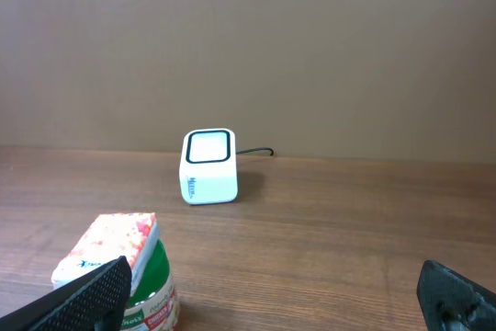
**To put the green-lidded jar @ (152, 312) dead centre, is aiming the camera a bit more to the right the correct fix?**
no

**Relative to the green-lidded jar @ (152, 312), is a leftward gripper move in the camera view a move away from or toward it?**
toward

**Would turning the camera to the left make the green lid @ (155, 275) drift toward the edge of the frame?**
no

